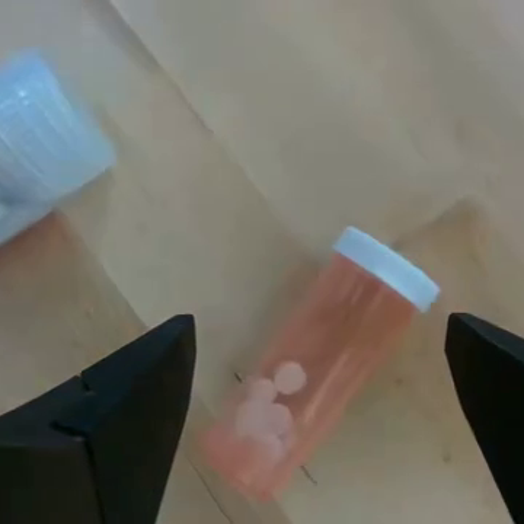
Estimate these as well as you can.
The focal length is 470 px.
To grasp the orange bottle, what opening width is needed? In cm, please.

2.5 cm

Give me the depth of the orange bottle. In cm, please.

11.2 cm

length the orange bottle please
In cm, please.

6.8 cm

